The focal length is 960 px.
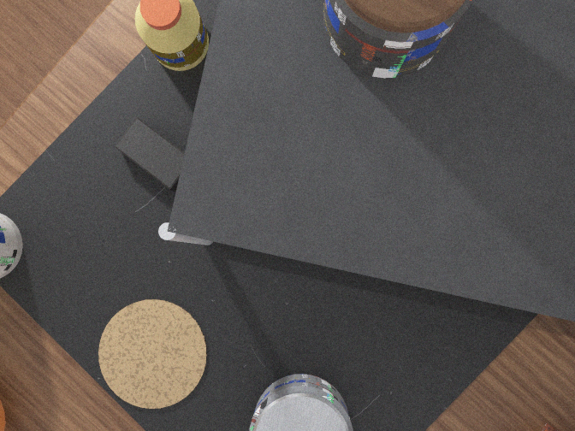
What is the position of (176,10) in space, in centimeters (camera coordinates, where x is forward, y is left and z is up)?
(71.9, 8.3, 15.3)

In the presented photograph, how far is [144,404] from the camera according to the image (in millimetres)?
824

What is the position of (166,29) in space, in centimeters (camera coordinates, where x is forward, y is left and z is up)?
(73.1, 9.2, 14.2)

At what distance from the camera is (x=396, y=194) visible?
58.5cm

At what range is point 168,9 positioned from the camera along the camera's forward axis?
0.720m

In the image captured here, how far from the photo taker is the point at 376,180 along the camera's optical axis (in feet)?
1.921

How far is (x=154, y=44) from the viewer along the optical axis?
75.3cm

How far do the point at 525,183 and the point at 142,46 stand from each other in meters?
0.396

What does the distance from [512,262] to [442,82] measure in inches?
4.60

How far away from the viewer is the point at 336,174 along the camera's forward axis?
1.922ft

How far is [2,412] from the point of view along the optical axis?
0.795m

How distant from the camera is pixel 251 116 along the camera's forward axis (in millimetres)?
588

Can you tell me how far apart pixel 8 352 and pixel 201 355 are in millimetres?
170

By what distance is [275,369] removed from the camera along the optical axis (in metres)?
0.827

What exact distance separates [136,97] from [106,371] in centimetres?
23.9

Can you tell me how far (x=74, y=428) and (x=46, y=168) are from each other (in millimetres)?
227

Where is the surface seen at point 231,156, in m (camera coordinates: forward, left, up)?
(0.588, 0.034, 0.036)

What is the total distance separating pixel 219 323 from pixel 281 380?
76 mm
